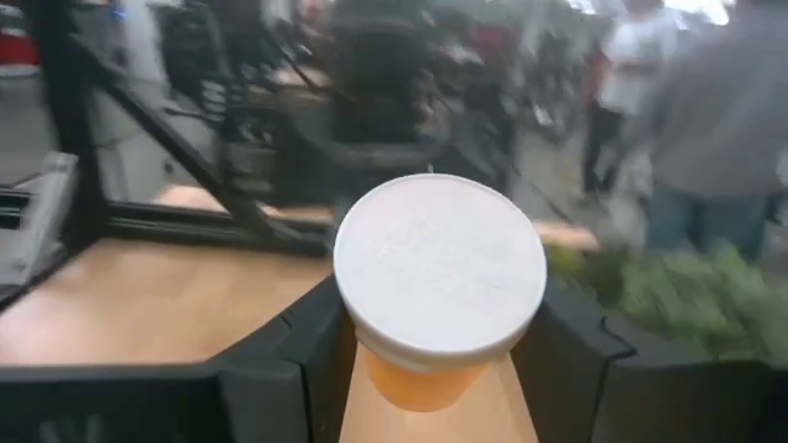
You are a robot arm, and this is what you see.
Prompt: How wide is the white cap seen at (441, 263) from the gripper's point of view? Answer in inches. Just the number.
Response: 1.7

